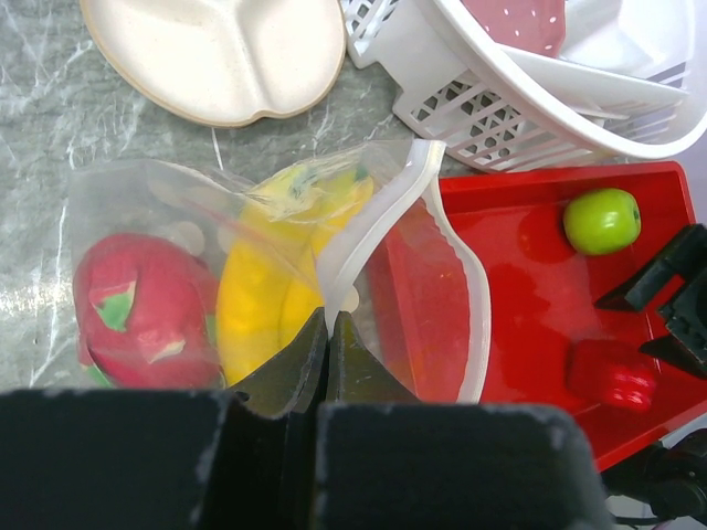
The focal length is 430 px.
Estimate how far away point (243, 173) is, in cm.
37.7
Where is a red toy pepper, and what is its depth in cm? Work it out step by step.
Position in the image: (610, 374)
Edges: (606, 403), (621, 344)
Apparent size = √((621 − 606)² + (403 − 344)²) = 61 px
True size ≈ 6.7 cm
Depth = focal length × true size ÷ apparent size = 430 × 6.7 ÷ 61 = 47.2 cm
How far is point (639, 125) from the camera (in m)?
0.442
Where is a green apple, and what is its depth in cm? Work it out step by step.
Position in the image: (602, 220)
Edges: (593, 191), (611, 252)
Apparent size = √((611 − 593)² + (252 − 191)²) = 64 px
True size ≈ 7.1 cm
Depth = focal length × true size ÷ apparent size = 430 × 7.1 ÷ 64 = 47.7 cm
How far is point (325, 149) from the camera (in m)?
0.412
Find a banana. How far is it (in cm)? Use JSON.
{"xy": [268, 293], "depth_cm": 23.9}
